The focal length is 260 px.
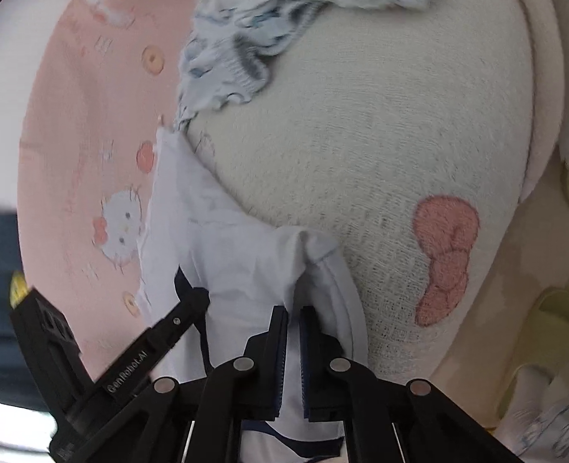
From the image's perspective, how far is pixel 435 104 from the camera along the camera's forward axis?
0.085 meters

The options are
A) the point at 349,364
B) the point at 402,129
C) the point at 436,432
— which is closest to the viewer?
the point at 436,432

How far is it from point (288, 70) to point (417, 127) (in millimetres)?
101

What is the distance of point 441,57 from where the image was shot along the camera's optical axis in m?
0.077

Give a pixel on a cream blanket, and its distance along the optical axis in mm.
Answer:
(382, 144), 105 mm

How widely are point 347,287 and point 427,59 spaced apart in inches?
4.27

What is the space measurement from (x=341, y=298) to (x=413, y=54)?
0.116m

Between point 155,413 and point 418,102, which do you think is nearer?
point 155,413

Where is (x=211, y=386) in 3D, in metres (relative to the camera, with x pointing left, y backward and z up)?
(0.022, -0.063, -0.045)

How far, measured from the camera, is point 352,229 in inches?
4.63

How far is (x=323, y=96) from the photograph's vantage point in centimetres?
12.8

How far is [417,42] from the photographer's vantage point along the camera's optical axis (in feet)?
0.273

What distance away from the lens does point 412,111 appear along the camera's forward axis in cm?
9.3

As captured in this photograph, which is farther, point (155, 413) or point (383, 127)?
point (383, 127)

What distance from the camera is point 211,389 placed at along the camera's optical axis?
0.205 feet

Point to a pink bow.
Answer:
(444, 257)

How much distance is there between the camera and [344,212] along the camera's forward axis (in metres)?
0.121

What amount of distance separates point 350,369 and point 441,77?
0.119 meters

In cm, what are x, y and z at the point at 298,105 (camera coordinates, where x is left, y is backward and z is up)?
(-0.8, -14.2, 7.6)
